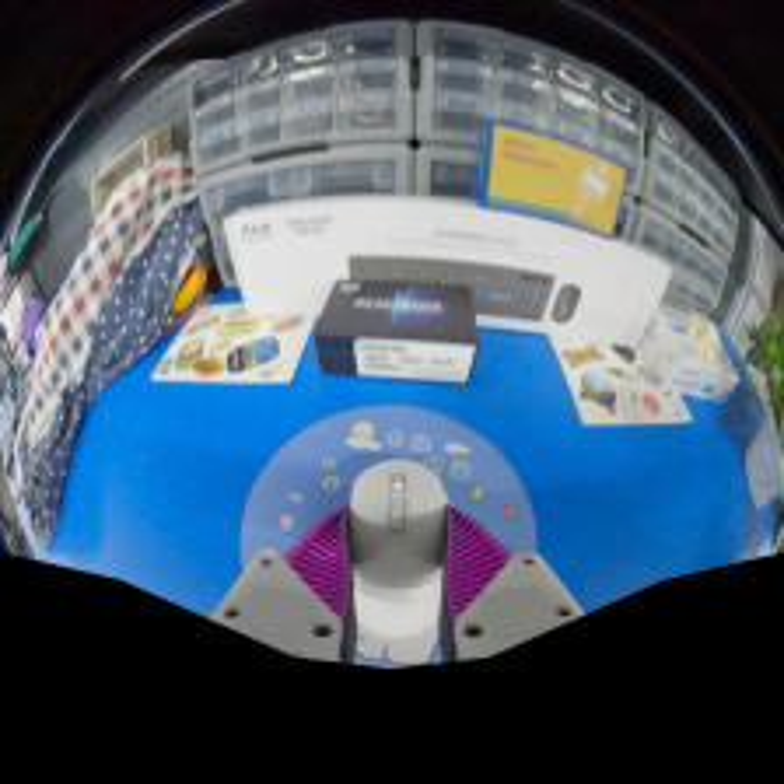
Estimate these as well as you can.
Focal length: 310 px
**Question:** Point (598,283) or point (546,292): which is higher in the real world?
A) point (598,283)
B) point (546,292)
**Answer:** A

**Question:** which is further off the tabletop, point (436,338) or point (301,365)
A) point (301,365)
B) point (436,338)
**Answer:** B

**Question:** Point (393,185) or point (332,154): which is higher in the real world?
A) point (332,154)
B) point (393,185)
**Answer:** A

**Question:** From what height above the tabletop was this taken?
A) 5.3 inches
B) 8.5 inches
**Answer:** B

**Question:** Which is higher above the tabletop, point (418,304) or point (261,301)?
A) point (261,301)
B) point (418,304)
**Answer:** B

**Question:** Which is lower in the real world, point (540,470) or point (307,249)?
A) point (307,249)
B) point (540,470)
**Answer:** B

